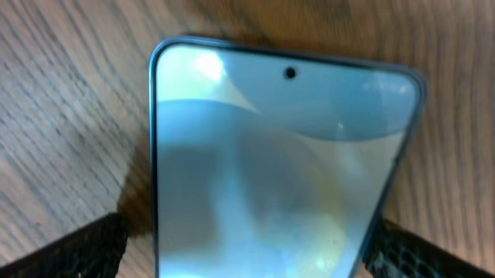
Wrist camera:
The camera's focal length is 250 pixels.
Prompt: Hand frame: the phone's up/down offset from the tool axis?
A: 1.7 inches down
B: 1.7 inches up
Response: B

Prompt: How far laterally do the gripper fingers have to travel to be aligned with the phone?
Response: 0.4 inches right

